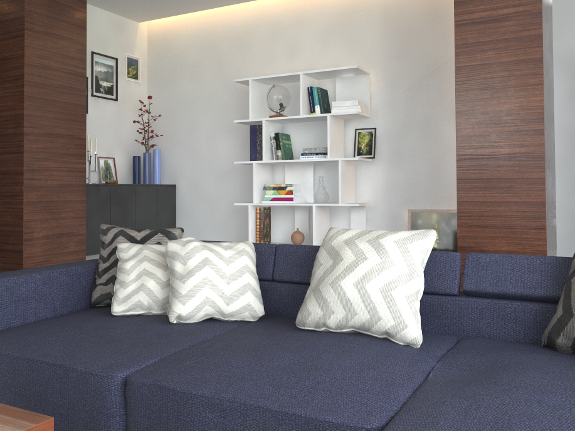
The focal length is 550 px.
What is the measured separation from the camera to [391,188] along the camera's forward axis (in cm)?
444

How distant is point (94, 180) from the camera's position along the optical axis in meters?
5.08

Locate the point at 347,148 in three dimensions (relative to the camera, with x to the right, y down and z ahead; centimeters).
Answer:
(50, -57, 461)

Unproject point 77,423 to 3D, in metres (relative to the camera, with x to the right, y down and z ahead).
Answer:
(-0.67, 0.66, 1.83)

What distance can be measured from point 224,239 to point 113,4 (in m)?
2.38

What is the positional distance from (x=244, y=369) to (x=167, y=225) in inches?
150

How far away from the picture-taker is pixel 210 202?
5.31 meters

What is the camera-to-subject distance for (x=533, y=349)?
73.5 inches

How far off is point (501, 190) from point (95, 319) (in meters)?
2.11

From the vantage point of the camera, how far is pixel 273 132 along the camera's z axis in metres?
4.69

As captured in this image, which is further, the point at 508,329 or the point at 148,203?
the point at 148,203

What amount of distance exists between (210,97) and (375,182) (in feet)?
6.10

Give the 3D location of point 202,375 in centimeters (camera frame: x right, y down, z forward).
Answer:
(-25, 48, 170)

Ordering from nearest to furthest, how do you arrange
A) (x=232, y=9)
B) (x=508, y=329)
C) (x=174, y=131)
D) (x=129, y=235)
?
1. (x=508, y=329)
2. (x=129, y=235)
3. (x=232, y=9)
4. (x=174, y=131)

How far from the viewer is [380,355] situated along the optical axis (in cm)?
181

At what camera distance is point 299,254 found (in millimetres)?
2470

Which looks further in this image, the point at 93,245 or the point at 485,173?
the point at 93,245

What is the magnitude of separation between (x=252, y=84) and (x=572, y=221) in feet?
8.86

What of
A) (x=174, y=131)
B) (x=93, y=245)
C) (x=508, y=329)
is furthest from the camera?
(x=174, y=131)

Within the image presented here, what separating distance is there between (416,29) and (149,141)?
288 cm

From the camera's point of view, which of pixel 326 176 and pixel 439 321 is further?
pixel 326 176

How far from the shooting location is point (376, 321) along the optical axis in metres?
1.97

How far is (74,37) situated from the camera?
429cm
